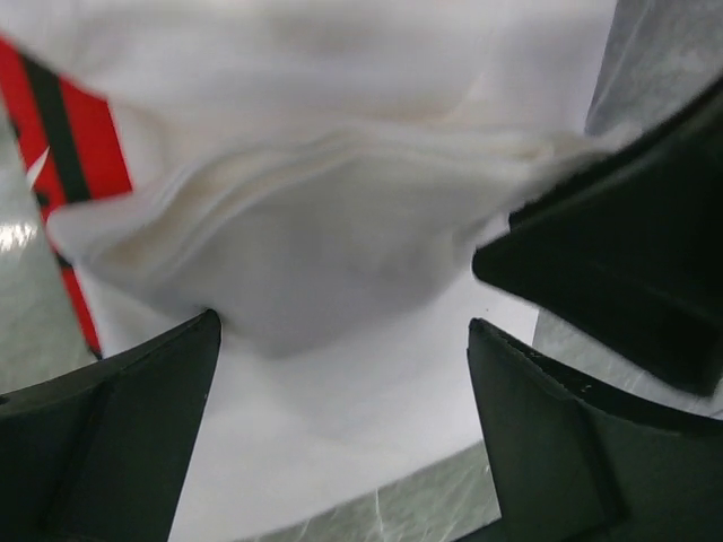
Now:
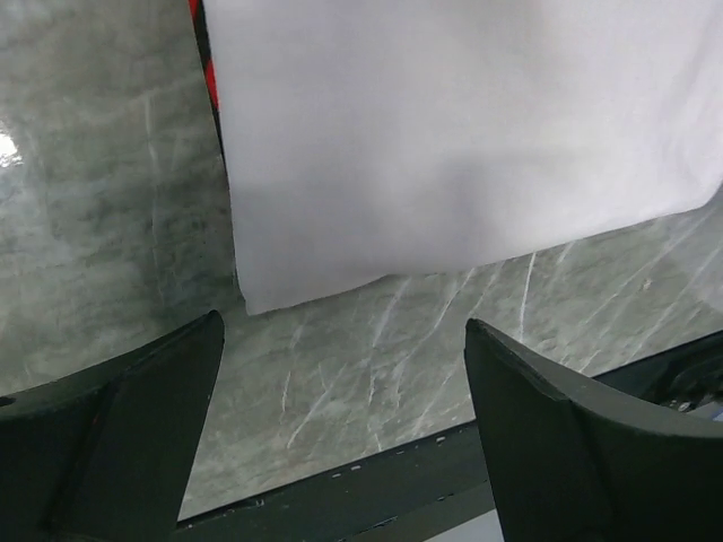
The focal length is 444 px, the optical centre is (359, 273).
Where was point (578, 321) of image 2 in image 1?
[432, 504]
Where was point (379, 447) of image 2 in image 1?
out of view
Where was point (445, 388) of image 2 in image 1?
out of view
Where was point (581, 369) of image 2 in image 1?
[446, 534]
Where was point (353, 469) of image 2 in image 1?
out of view
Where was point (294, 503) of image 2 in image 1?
out of view
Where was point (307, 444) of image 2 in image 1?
out of view
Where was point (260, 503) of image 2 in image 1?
out of view
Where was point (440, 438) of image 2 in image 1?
out of view
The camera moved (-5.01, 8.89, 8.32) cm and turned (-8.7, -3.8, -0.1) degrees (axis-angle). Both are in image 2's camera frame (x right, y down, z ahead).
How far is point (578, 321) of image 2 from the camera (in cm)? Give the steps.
Same point in image 1: (432, 504)
Lens distortion: small
With the camera's turn undone = (432, 504) rotated by (8.7, 3.8, 0.1) degrees = (457, 426)
Shift in x = 457 - 578 = -121 px
Pixels from centre = 457 - 359 = 98 px
Depth = (focal length × move right - pixels from centre × move ahead) / shift = (444 × (-5.01) - 98 × 8.32) / (-121) = (-2224.44 - 815.36) / (-121) = -3039.8 / (-121) = 25.1 cm
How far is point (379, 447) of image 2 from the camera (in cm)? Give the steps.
Same point in image 1: out of view, so can't triangulate
Depth by eye ≈ 23.7 cm
